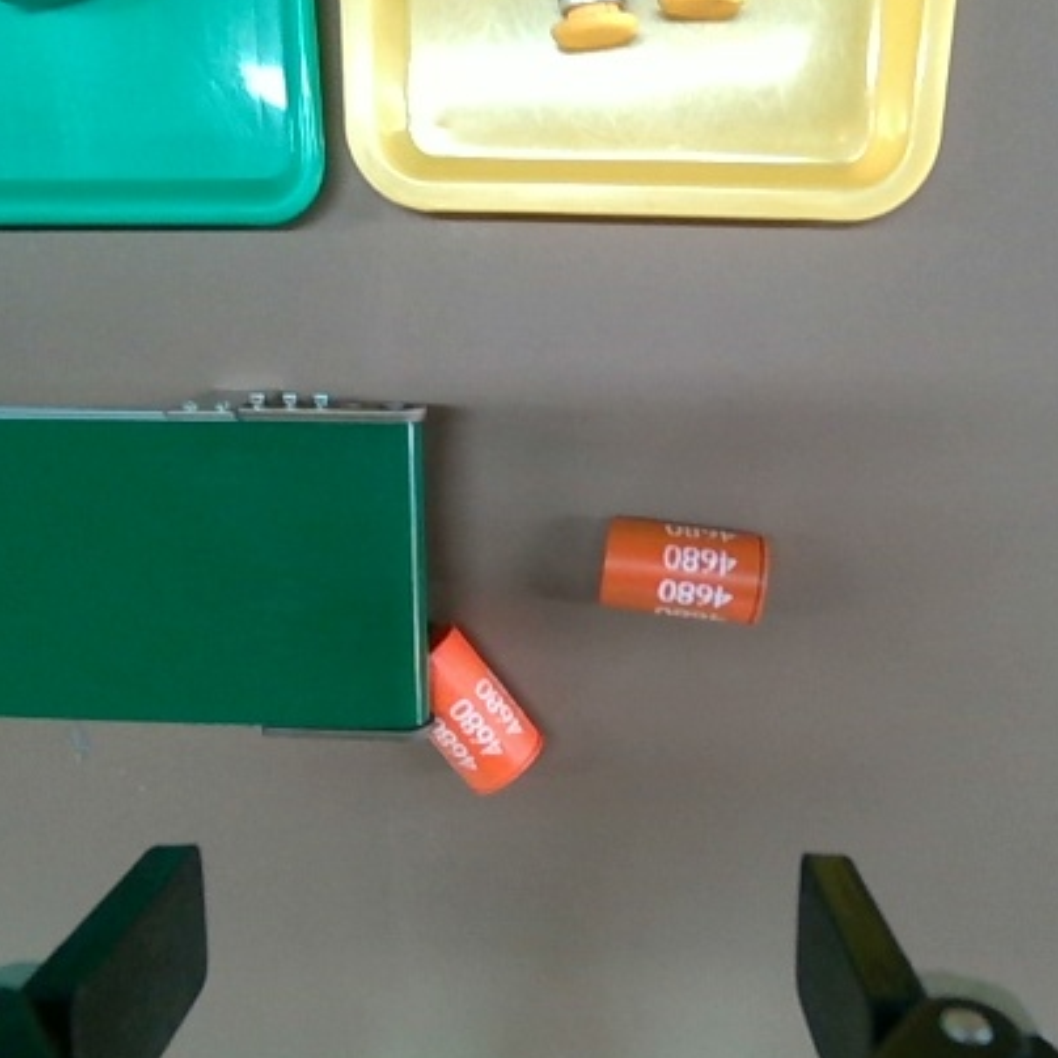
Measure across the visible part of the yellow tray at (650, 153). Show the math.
Actual size: about 26.6 cm
Opposite edges: (344, 49), (949, 49)
Size in pixels = 949 - 344 = 605 px
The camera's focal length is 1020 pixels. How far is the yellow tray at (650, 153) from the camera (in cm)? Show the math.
Depth = focal length * actual size / size in pixels = 1020 * 26.6 / 605 = 44.8 cm
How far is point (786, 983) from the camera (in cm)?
60.0
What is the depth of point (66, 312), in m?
0.508
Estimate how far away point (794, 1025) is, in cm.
60.8
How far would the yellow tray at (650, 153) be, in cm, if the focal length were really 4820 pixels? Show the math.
Depth = focal length * actual size / size in pixels = 4820 * 26.6 / 605 = 211.9 cm
